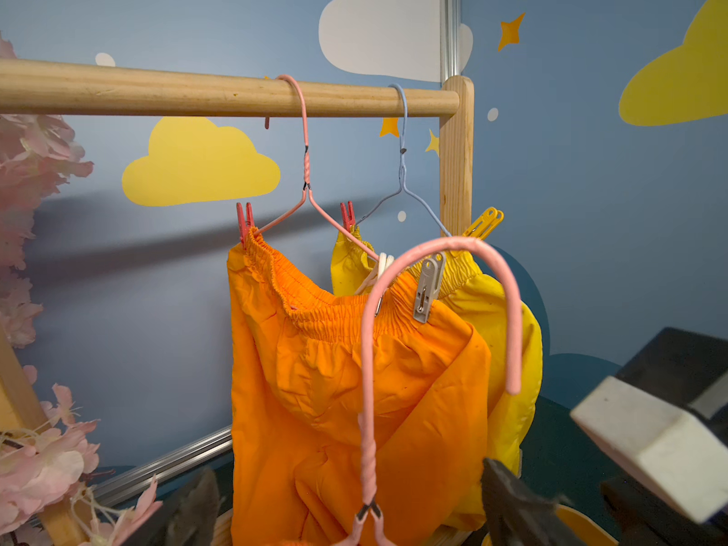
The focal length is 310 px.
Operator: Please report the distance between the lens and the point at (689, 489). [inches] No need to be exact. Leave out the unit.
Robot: 3
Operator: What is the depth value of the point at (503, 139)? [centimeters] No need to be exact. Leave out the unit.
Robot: 68
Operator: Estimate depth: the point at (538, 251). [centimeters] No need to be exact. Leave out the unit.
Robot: 67
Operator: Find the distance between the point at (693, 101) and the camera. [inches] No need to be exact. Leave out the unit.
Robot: 18
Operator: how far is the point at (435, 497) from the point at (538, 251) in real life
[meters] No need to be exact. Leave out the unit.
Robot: 0.55
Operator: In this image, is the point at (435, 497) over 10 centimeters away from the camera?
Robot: yes
